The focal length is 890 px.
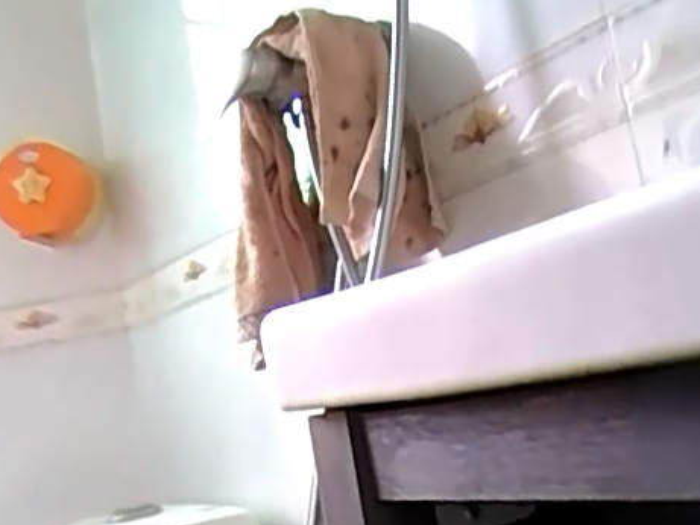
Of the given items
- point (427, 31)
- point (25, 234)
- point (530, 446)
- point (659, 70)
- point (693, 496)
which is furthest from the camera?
point (25, 234)

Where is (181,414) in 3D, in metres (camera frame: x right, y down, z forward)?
(-0.265, 0.240, 1.419)

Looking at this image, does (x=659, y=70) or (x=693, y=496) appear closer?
(x=693, y=496)

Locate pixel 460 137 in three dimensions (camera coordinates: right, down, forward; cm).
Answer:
(10.1, -11.4, 80.9)

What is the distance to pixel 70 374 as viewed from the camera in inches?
56.71

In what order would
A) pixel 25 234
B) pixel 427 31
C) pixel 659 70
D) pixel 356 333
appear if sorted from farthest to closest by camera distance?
1. pixel 25 234
2. pixel 427 31
3. pixel 659 70
4. pixel 356 333

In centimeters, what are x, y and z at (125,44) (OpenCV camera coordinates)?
(-34.7, -33.7, 139.4)

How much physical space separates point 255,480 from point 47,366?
1.252 feet

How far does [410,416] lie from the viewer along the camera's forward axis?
30.3 centimetres

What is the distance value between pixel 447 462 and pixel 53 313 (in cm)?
123.4

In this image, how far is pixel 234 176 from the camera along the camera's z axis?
141.8cm

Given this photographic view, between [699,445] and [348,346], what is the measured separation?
11.9 centimetres

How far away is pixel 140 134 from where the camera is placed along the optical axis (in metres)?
1.427

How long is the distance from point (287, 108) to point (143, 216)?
24.72 inches

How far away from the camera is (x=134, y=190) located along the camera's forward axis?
1.441 m

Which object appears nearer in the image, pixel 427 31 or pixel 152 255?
pixel 427 31

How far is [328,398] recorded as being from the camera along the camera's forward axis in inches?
12.42

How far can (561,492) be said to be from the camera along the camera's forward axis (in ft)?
0.813

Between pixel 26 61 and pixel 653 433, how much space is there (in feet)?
4.531

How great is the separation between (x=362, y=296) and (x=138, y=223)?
3.934ft

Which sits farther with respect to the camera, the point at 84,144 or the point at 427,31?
the point at 84,144

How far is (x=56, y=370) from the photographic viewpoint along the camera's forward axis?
56.83 inches

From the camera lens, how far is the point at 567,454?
245mm
